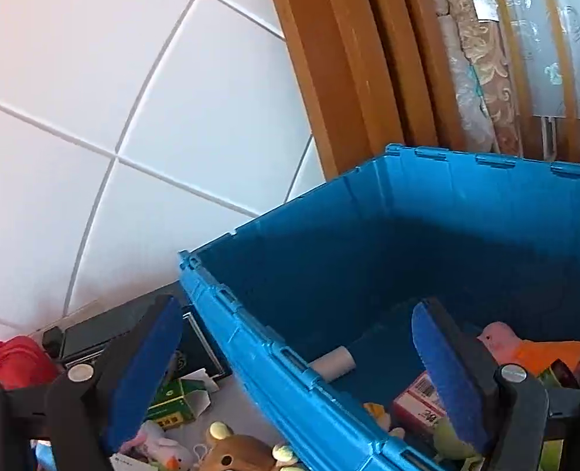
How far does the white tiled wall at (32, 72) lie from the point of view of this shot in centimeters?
51.5 centimetres
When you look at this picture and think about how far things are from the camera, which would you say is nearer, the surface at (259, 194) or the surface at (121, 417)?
the surface at (121, 417)
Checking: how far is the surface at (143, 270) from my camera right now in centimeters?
73.6 centimetres
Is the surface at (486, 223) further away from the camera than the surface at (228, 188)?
nope
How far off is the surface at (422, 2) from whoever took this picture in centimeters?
79.8 centimetres
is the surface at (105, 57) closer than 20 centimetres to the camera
nope
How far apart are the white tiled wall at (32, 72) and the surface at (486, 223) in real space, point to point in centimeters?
84.7 centimetres
